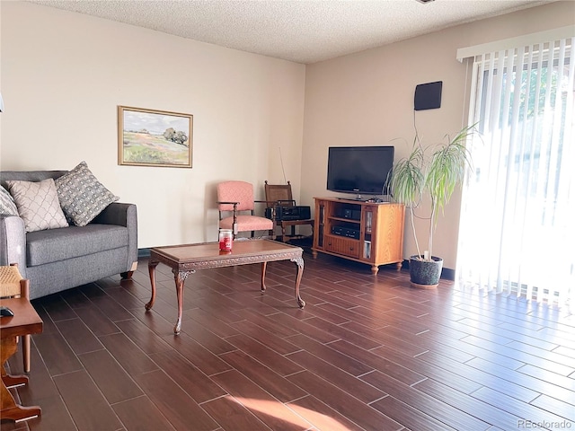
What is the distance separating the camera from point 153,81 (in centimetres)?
492

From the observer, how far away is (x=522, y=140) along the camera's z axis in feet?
12.5

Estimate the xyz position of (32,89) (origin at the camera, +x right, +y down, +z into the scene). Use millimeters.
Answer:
(-2497, -1237, 4207)

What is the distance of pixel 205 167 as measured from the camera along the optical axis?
5.45 m

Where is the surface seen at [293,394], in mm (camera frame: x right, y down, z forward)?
(28, 859, 2057)

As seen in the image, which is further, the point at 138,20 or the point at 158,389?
the point at 138,20

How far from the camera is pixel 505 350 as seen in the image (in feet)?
8.71

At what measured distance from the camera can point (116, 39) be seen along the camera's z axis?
463cm

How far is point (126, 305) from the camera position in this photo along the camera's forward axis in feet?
10.7

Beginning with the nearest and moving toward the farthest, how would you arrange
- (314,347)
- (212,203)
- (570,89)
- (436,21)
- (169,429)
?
(169,429), (314,347), (570,89), (436,21), (212,203)

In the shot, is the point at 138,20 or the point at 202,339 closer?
the point at 202,339

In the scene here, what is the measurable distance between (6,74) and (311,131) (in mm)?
3689

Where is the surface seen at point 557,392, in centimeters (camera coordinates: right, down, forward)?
(135, 89, 215)

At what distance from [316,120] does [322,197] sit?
45.3 inches

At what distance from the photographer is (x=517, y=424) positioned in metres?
1.85

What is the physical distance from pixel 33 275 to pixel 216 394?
1.84m

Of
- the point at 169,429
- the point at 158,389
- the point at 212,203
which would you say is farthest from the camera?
the point at 212,203

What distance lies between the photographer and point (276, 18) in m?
4.32

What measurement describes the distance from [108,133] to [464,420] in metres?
4.29

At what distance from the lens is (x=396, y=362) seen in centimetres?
244

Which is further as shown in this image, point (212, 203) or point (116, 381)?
point (212, 203)

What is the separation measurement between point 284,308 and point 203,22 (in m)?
3.14

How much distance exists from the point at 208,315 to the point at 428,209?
2.75 metres
